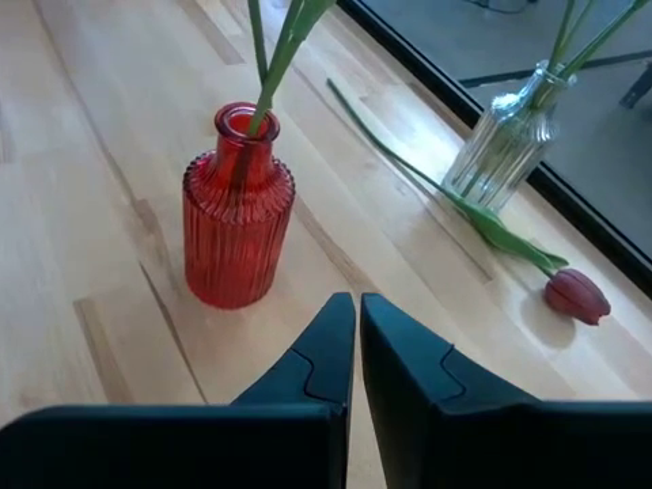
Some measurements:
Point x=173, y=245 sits 0.300 m from the camera.
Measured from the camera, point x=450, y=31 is 2.603 m away.
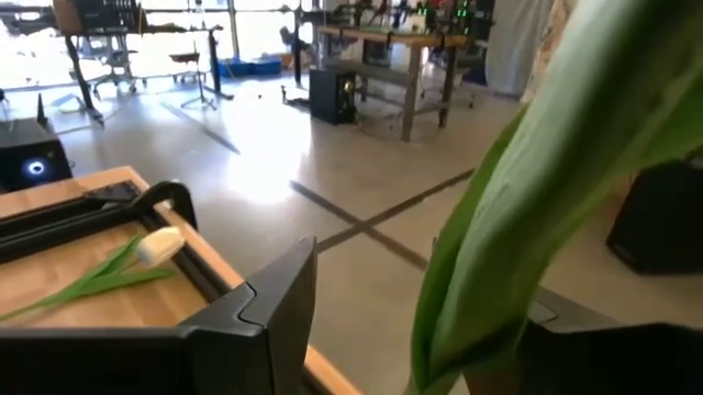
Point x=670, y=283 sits 1.674 m from the camera.
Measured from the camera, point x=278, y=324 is 0.063 m away.
